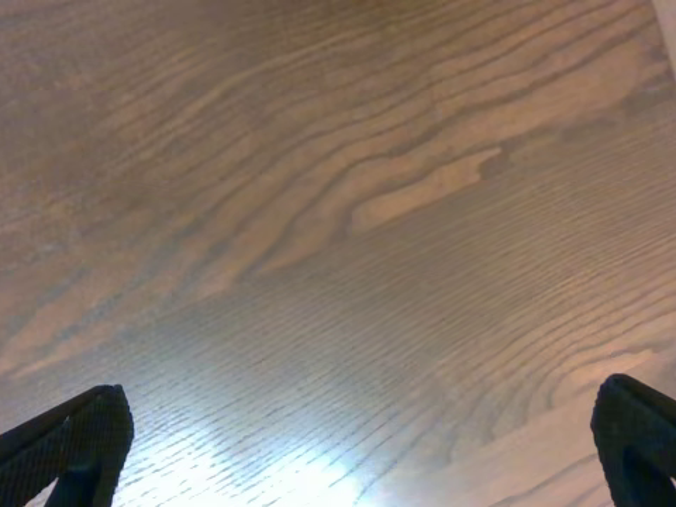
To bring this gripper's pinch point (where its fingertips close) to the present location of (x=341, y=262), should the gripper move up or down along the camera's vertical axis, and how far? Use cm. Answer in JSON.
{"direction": "up", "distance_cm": 2.8}

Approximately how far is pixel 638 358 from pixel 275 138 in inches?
12.48

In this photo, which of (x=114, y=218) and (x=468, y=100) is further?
(x=468, y=100)

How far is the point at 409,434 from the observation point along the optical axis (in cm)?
31.9

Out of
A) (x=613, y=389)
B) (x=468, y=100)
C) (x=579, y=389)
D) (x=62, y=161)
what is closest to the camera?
(x=613, y=389)

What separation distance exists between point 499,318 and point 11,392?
0.318 m

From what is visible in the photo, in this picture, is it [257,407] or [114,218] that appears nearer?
[114,218]

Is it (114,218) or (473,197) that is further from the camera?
(473,197)

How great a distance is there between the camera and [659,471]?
0.076 meters

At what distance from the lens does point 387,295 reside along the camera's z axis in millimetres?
311

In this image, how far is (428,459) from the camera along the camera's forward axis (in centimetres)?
32.3

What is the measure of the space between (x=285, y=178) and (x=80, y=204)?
0.406 feet

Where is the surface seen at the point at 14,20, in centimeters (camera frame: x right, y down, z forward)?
(-18.7, -13.5, 26.6)

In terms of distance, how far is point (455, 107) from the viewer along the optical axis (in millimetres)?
310

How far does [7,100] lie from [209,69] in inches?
4.58

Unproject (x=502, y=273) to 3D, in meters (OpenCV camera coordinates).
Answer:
(0.117, 0.014, 0.323)

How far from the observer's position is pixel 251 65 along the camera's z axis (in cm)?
28.8

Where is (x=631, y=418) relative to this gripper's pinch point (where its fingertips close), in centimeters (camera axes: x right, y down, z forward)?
(5.1, -0.5, -1.5)

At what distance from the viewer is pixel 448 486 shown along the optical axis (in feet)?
1.071

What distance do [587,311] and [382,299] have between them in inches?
6.26

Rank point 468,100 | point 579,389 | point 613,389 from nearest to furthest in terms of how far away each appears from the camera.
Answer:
1. point 613,389
2. point 468,100
3. point 579,389

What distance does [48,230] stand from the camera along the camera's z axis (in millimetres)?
275

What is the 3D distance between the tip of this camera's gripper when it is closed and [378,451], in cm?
24.6

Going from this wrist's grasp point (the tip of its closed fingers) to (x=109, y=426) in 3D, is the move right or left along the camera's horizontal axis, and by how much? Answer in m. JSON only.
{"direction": "left", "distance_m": 0.047}

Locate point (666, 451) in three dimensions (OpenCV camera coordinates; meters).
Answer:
(0.052, 0.032, 0.071)

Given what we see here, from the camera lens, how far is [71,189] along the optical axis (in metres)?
0.276

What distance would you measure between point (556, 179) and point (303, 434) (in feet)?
0.828
